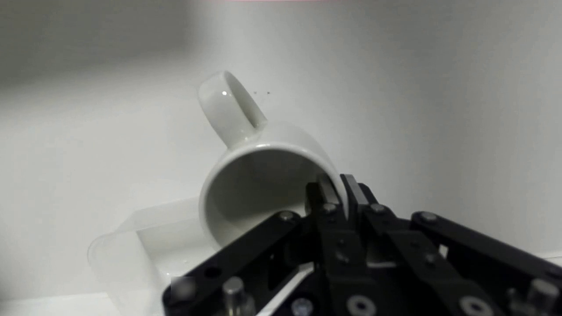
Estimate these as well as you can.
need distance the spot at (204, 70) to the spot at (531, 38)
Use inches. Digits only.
10.0
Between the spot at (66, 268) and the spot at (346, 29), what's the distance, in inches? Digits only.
14.0
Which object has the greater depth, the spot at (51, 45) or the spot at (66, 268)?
spot at (66, 268)
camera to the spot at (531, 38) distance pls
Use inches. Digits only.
9.8
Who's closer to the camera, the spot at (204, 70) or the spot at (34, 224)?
spot at (204, 70)
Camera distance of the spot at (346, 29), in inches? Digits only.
9.5
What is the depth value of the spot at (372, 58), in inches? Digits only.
9.9
